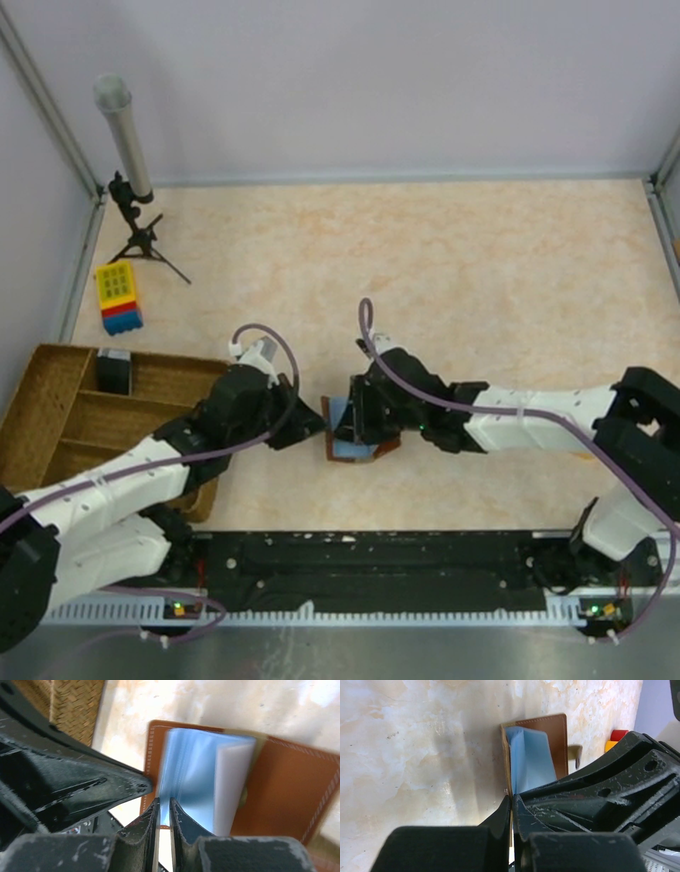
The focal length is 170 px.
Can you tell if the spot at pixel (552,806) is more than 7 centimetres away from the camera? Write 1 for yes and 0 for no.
1
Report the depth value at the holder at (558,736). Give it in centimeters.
20.2
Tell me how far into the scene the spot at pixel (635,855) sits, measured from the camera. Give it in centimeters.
3.1
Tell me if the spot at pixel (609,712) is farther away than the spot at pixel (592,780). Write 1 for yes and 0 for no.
1
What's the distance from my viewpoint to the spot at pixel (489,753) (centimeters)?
19.4
